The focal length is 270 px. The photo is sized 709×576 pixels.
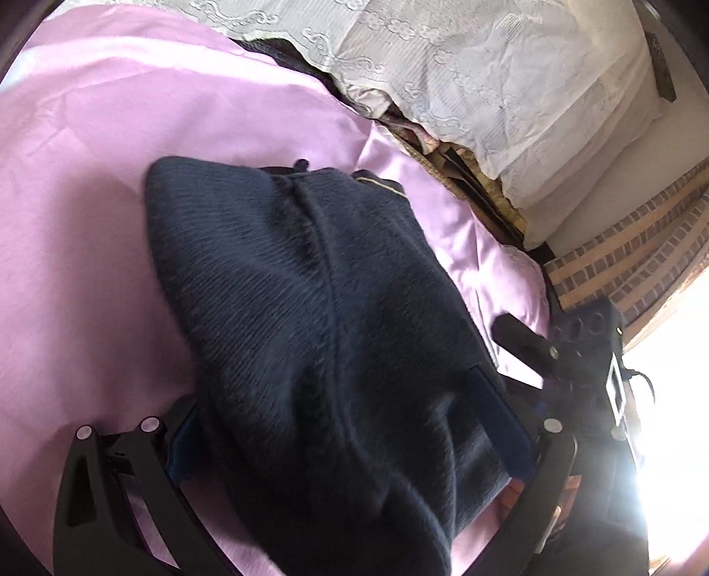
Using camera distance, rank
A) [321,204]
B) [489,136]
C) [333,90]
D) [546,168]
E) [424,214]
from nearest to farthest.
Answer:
[321,204], [424,214], [333,90], [489,136], [546,168]

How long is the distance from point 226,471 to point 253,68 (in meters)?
0.378

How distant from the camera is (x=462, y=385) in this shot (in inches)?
4.21

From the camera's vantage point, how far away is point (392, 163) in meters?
0.347

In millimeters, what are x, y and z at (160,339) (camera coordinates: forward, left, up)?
(81, 72, -19)

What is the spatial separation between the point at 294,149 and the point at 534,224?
0.829 metres

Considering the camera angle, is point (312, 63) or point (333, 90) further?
point (333, 90)

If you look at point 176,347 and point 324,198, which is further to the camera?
point 324,198

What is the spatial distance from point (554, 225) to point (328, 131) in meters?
0.862

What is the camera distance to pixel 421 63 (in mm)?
378

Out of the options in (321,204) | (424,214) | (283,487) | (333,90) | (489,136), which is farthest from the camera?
(489,136)

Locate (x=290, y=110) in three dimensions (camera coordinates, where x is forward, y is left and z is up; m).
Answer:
(0.263, 0.074, 0.207)

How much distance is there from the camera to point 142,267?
0.088 m

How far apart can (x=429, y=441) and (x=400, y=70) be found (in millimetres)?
563

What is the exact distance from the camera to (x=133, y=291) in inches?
3.15

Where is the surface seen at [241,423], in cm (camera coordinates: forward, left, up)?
(6.9, 3.4, -4.0)

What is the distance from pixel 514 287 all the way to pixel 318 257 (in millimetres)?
520

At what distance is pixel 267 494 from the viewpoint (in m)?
0.068

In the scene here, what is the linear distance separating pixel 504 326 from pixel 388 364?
69mm

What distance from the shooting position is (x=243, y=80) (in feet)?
0.738

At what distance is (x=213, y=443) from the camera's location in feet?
0.236

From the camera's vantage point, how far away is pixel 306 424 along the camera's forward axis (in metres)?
0.079

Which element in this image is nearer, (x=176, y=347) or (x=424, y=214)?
(x=176, y=347)
